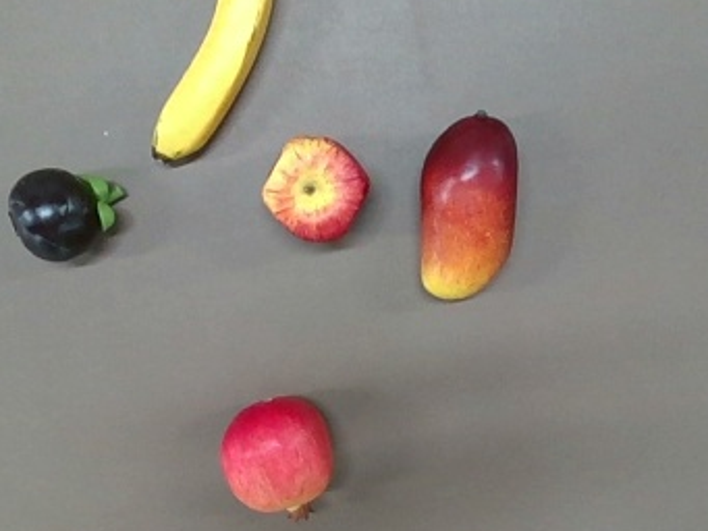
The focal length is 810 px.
Guess how far the apple seen at (318, 189) is from the lens.
Answer: Approximately 50.6 centimetres.
Find the depth of the banana seen at (221, 13).
Answer: Approximately 51.6 centimetres.
Tell me the distance between the camera and the fruits seen at (279, 455).
Answer: Approximately 52.7 centimetres.
What's the distance from my viewpoint to point (185, 341)?
Answer: Approximately 58.2 centimetres.
For this image, determine the depth of point (19, 289).
Answer: Approximately 58.0 centimetres.
